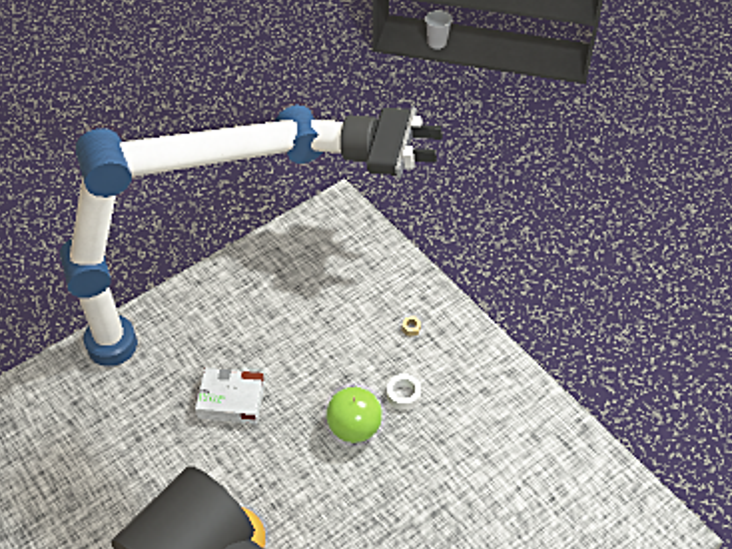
Determine the distance from pixel [196, 404] to the box seen at [230, 396]. Measure in metres.
=> 0.05 m
Which is further into the scene, pixel [184, 250] or the box seen at [230, 396]?
=> pixel [184, 250]
Pixel [184, 250] and pixel [260, 376]: distance, in metres?
=> 1.28 m
Can you tell if pixel [116, 328] is more than 3 m away from the camera?
=> no
So how far away from us is pixel [551, 358] in this picture, in metres?
=> 2.54 m
Give me the direct distance from pixel [116, 328] to pixel [551, 358]. Measure in metres.
=> 1.28 m
How far from the camera would you say pixel [395, 136] is, in metres?
=> 1.51 m
